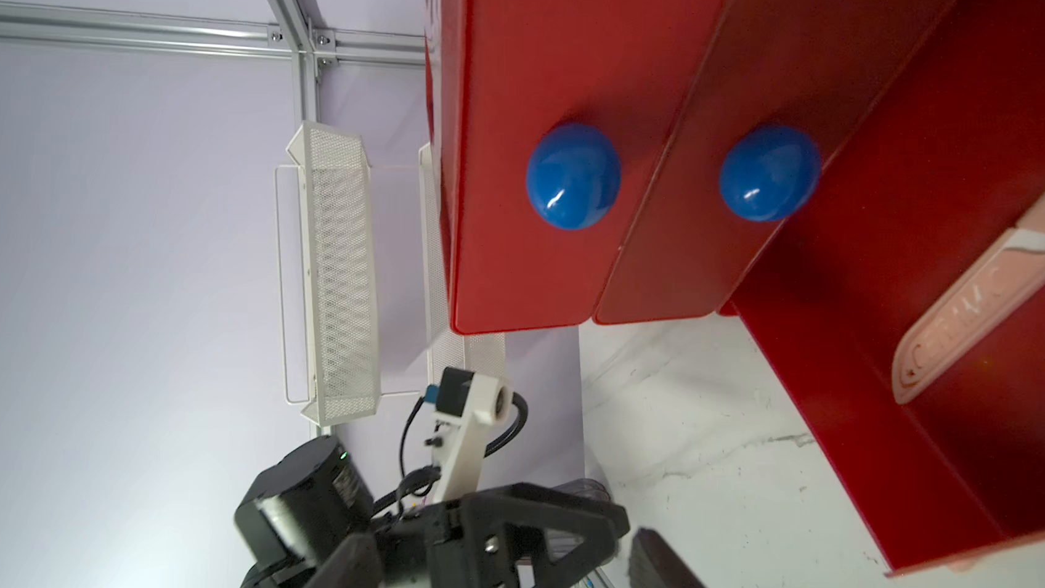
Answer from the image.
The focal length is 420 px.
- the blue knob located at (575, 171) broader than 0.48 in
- Yes.
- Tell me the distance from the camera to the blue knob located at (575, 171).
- The blue knob located at (575, 171) sits about 5.0 in away.
